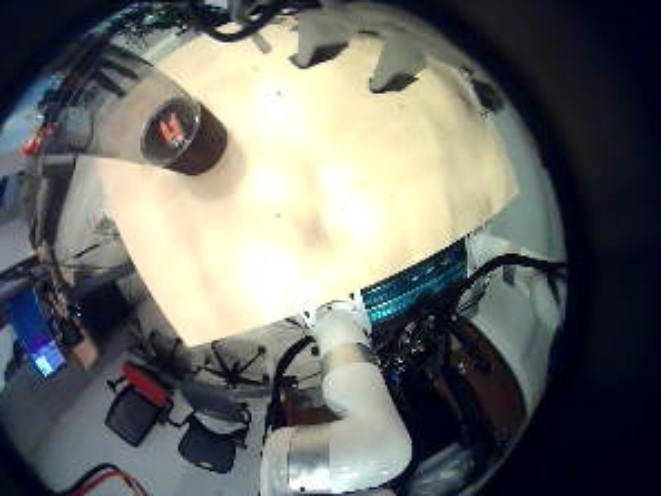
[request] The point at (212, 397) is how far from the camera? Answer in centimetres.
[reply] 56.6
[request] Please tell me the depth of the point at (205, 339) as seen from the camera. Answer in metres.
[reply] 0.284
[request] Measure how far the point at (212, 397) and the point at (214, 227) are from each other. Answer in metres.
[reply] 1.086
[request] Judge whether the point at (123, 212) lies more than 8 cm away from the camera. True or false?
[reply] True
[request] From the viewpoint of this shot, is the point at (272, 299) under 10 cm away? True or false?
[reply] False
